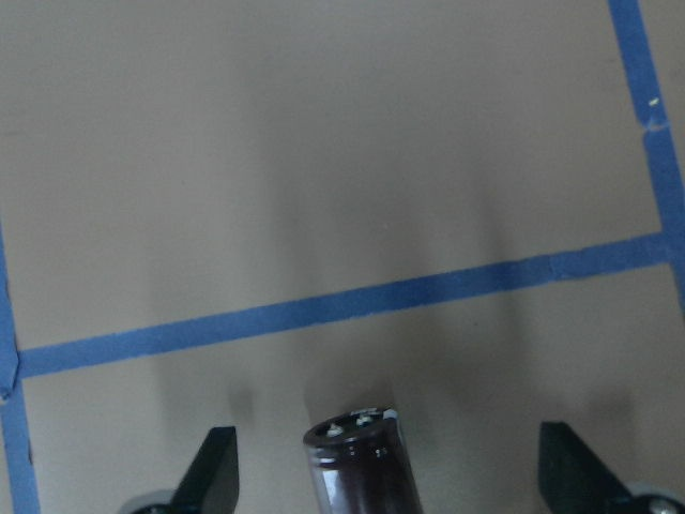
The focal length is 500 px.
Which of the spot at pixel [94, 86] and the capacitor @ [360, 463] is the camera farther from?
The spot at pixel [94, 86] lies farther out.

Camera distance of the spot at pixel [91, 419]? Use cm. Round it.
It's about 17 centimetres away.

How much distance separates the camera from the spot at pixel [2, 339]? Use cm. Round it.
It's about 18 centimetres away.

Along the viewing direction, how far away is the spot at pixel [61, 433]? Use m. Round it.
0.17 metres from the camera.

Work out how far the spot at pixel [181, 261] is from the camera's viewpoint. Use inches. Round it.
The spot at pixel [181, 261] sits about 7 inches away.

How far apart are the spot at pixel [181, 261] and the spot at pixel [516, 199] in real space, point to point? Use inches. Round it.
~5 inches

